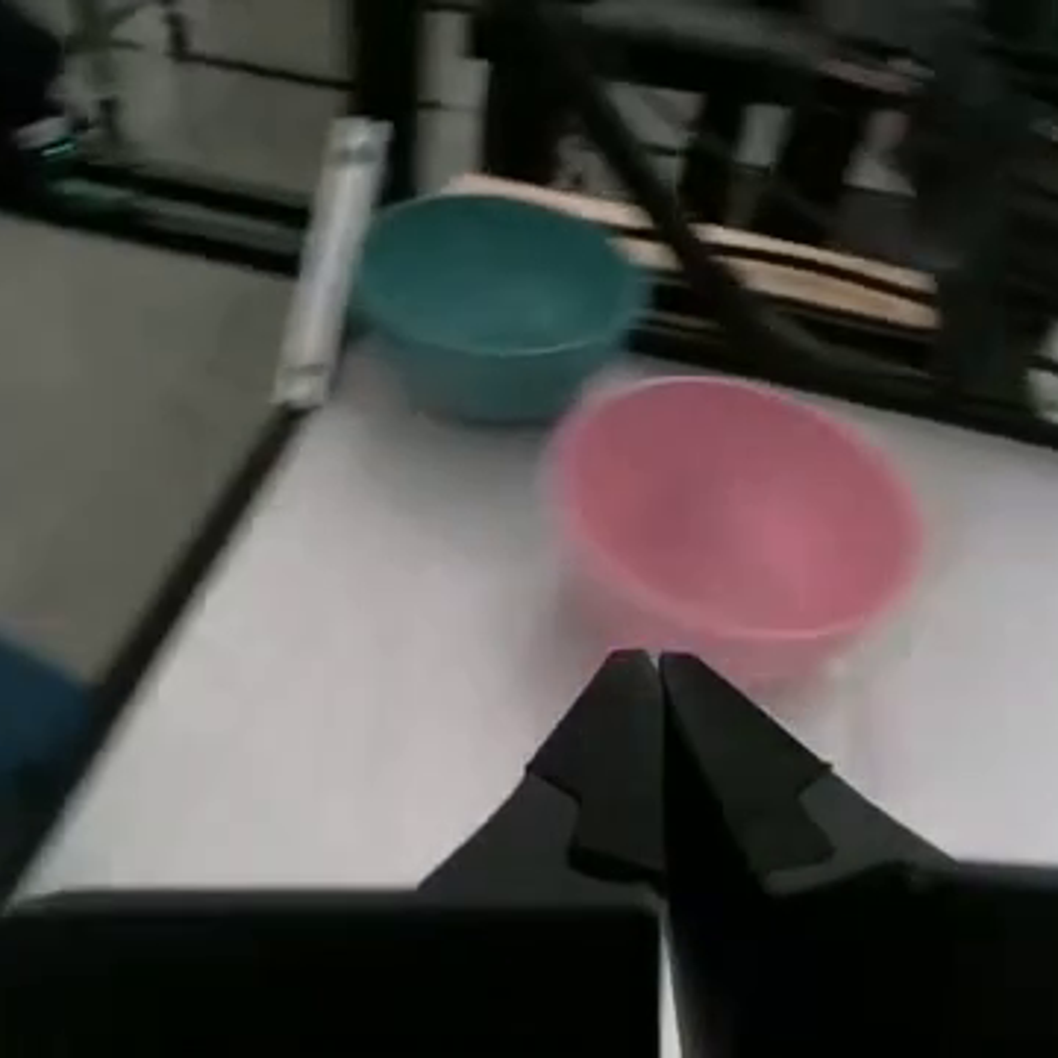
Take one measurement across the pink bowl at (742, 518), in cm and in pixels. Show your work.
Physical size ≈ 14.7 cm
Opposite edges: (553, 478), (909, 579)
Apparent size = √((909 − 553)² + (579 − 478)²) = 370 px
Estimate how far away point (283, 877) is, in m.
0.313
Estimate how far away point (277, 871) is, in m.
0.313
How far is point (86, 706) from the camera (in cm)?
35.1
